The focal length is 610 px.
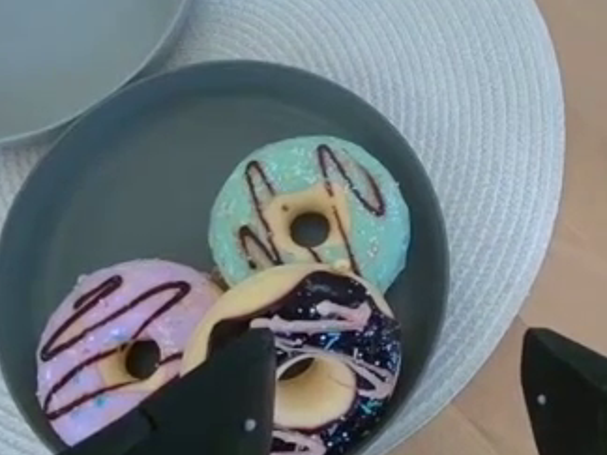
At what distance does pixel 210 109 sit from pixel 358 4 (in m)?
0.095

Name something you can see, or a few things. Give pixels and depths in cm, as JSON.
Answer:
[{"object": "pink donut", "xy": [122, 351], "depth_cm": 24.2}, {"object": "purple donut", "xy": [321, 362], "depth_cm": 21.4}, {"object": "pale green donut", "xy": [310, 225], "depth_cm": 25.8}]

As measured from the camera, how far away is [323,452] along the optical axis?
0.218m

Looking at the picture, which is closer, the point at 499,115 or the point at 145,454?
the point at 145,454

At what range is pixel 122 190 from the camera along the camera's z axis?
11.63 inches

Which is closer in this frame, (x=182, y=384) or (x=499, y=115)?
(x=182, y=384)

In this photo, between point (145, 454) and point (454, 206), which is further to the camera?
point (454, 206)

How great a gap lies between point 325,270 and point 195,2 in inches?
7.63

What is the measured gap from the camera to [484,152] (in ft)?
0.923

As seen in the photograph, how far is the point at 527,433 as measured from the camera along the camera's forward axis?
9.41 inches

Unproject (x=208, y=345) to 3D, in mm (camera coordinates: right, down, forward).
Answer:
(-30, 38, 197)

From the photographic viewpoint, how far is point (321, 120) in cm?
28.8

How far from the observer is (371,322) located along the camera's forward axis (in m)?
0.212

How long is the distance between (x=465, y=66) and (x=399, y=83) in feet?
0.109

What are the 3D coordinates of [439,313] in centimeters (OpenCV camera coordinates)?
(5.6, 3.5, 24.4)

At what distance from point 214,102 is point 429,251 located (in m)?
0.127

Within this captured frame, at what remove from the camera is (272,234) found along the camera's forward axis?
9.72 inches

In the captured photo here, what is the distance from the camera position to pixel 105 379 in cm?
23.8
